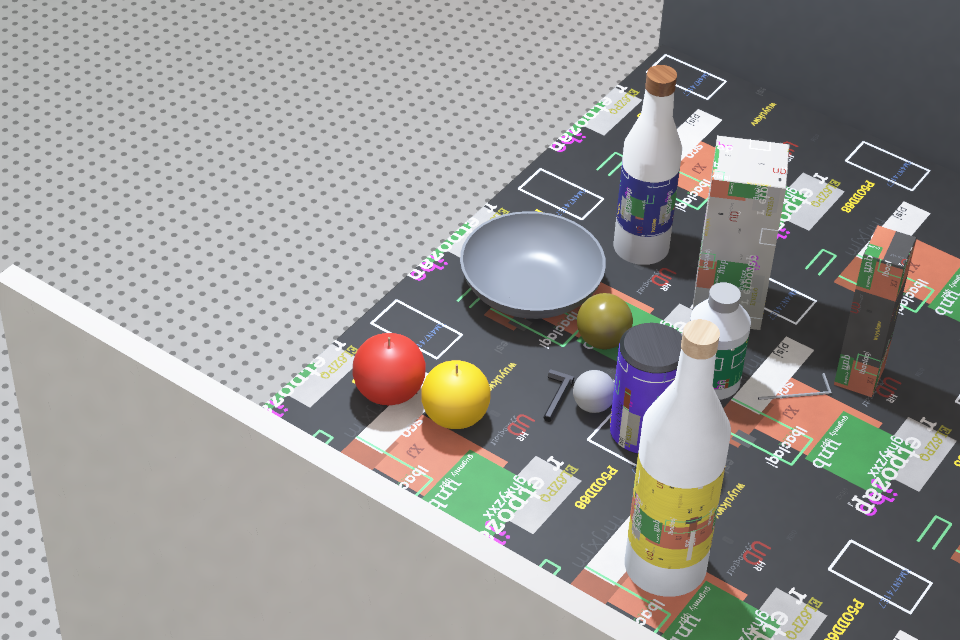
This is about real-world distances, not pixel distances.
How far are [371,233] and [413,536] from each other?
6.647 ft

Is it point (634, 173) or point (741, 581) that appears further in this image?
point (634, 173)

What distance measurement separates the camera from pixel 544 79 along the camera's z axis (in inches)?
146.41

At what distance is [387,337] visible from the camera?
1.959 metres

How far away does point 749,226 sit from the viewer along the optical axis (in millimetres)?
1981

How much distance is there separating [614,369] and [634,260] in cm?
16.0

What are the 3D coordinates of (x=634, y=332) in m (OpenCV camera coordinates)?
(0.145, 0.012, 1.894)

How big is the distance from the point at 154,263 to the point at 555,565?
163.5 cm

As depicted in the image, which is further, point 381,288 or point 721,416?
point 381,288

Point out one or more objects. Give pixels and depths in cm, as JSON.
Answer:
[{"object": "bowl", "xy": [532, 264], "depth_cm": 213.0}, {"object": "ball", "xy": [604, 320], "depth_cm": 200.9}]

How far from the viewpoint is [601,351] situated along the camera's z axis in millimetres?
2047

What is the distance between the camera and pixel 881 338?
77.02 inches

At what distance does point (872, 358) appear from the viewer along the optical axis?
1.978 metres

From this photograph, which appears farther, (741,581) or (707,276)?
(707,276)

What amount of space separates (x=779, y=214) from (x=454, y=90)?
1.784m

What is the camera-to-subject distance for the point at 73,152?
3.526 metres

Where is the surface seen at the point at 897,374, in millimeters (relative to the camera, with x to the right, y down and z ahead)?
(422, 55, 2037)

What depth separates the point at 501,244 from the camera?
2134 mm
